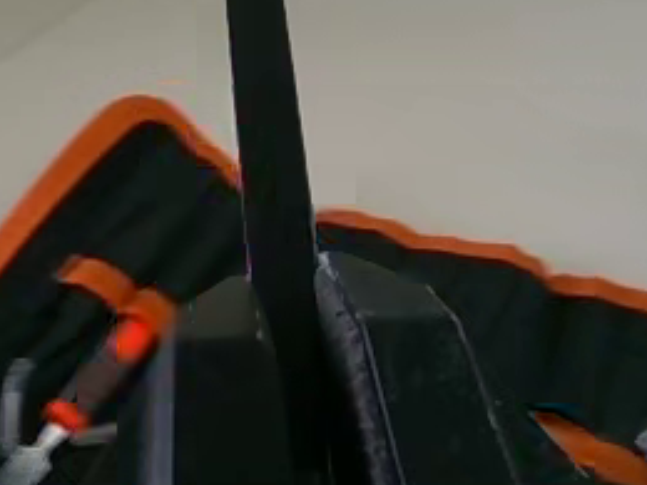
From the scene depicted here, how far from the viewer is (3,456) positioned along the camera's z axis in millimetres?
209

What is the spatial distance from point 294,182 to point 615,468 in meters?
0.152

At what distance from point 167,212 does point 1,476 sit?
94 mm

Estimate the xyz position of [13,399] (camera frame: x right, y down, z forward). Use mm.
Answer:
(-72, 36, 220)

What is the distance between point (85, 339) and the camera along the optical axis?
9.33 inches

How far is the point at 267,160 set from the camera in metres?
0.093

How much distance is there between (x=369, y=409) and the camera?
6.9cm

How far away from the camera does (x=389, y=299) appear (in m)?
0.079

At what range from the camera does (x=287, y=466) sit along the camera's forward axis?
6.3cm

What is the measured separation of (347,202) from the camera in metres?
0.284

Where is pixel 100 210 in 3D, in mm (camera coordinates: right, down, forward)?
(-63, -9, 270)

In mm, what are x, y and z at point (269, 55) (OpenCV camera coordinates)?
(-5, -19, 98)

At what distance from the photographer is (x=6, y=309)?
9.45 inches

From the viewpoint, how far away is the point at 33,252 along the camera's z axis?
25.6 centimetres

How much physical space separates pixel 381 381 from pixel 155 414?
16mm
